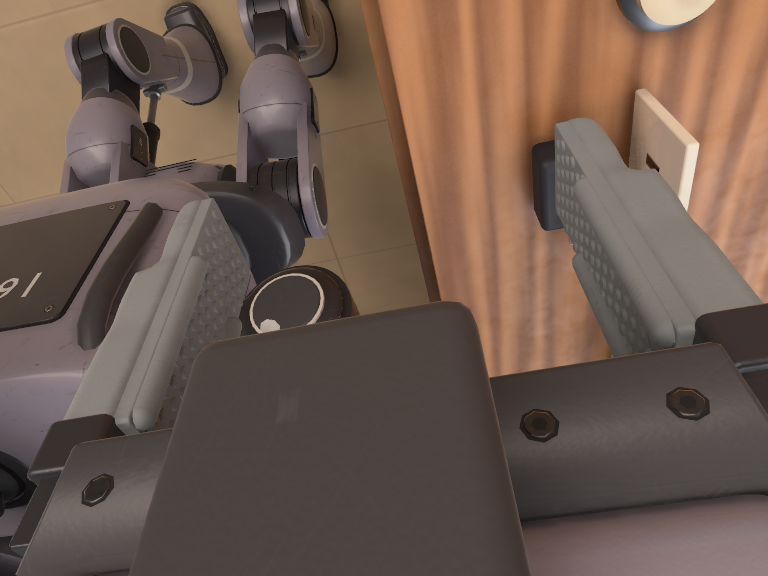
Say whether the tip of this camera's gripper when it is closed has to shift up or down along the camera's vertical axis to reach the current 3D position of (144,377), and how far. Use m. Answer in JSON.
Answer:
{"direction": "down", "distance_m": 0.042}

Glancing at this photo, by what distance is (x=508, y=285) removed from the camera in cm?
78.5

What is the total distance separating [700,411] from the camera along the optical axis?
6.4 centimetres

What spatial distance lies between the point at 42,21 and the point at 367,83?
805 mm

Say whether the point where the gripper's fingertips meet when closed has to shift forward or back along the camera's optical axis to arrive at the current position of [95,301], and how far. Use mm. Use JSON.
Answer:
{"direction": "forward", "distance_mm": 195}

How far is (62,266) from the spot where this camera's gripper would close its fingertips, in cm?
35.1

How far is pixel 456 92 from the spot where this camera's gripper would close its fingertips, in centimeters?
48.1

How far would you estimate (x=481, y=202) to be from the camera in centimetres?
68.8

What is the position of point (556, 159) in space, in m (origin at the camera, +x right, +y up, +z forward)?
(0.046, 0.034, 0.143)

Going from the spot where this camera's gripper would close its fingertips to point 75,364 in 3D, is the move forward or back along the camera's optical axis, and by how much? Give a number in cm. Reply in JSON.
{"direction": "forward", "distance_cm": 17.4}

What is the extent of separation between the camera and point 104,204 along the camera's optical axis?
18.53 inches

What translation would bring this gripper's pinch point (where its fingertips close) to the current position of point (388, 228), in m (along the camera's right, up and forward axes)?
(0.014, 0.169, 1.596)

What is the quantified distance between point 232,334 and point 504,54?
1.712ft

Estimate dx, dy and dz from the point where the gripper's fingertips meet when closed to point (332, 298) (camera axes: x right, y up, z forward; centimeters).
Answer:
(-3.9, -3.2, 23.8)

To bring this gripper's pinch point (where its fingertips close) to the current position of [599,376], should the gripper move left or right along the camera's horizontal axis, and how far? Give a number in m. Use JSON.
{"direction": "right", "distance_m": 0.027}

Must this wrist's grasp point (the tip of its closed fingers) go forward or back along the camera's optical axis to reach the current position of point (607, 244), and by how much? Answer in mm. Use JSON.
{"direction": "back", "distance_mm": 51}

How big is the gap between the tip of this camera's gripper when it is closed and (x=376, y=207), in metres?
1.558

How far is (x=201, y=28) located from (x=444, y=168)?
0.943 meters

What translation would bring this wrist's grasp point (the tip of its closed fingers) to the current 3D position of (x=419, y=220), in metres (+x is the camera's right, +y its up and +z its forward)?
(0.049, 0.070, 0.599)

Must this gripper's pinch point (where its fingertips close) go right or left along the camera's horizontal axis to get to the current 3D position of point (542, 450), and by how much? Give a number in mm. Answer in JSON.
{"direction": "right", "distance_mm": 18}
